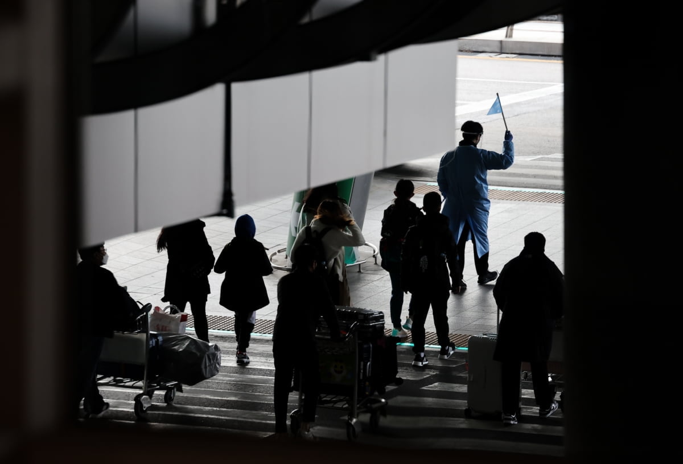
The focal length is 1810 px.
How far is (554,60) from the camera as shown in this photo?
50.0m

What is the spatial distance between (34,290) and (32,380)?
137mm

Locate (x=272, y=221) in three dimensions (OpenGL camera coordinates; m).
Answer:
(-1.14, 0.17, -29.73)

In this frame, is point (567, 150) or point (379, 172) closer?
point (567, 150)

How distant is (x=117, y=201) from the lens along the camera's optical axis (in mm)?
7590

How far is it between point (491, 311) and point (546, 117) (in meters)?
25.2

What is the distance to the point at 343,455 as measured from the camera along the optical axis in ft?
8.04

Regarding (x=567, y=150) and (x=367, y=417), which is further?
(x=367, y=417)

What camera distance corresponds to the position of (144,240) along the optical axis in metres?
28.4

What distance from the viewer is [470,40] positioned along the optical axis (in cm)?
6487

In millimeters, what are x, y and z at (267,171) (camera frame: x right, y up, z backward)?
(-447, 366, -10867)

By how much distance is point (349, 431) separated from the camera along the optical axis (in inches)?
543

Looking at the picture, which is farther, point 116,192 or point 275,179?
point 275,179

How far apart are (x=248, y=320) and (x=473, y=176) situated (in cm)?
508

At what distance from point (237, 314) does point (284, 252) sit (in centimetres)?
819

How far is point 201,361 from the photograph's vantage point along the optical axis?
14.5m

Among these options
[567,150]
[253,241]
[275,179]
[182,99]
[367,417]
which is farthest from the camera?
[253,241]

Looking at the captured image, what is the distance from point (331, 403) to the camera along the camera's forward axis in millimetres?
14656

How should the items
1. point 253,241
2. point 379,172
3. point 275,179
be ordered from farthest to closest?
point 379,172 > point 253,241 > point 275,179

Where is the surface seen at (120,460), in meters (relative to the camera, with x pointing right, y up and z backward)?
(-0.31, -0.32, -2.54)

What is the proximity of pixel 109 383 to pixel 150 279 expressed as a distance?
9.00m

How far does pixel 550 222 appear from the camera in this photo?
27.8m

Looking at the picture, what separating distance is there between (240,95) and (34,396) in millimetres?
7175
